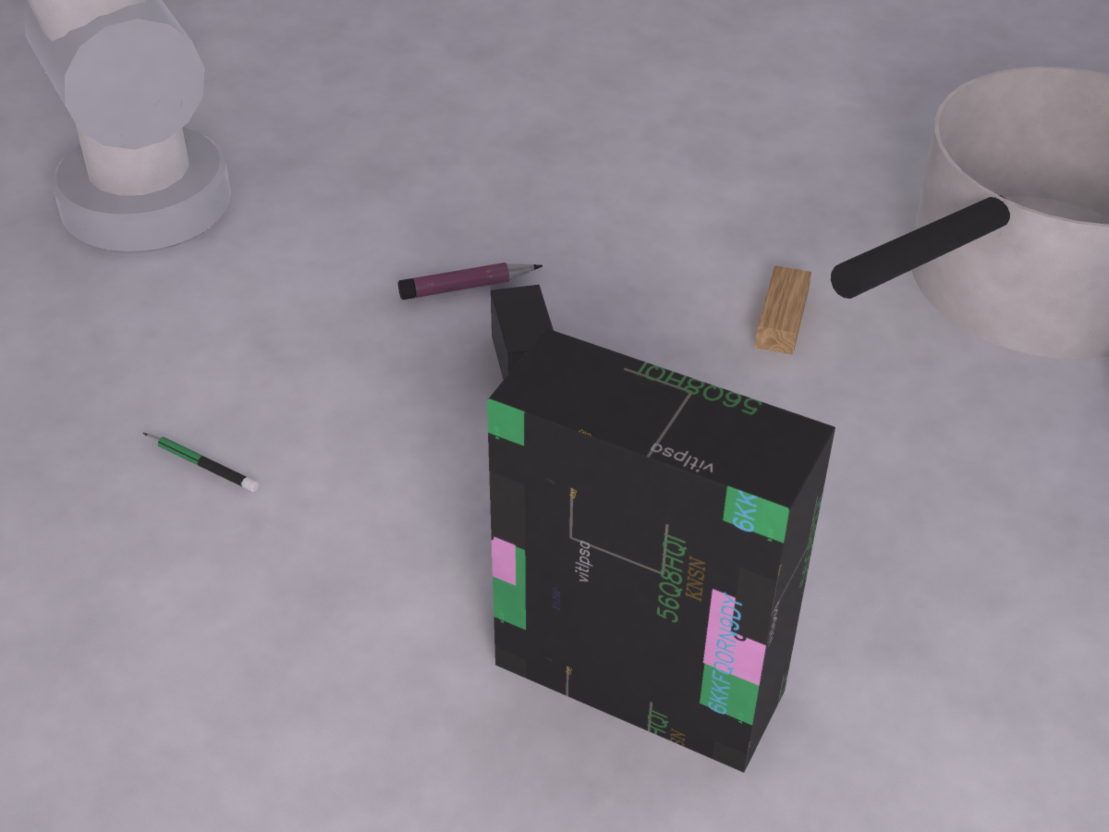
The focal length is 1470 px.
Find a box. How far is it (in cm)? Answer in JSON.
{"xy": [650, 541], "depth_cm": 69.9}
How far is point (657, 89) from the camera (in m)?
1.283
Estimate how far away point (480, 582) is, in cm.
87.6
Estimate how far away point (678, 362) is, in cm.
102.1
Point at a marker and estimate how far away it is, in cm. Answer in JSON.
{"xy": [462, 279], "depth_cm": 106.8}
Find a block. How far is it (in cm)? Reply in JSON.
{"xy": [783, 310], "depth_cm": 103.2}
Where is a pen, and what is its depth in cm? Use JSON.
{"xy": [204, 462], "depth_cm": 93.8}
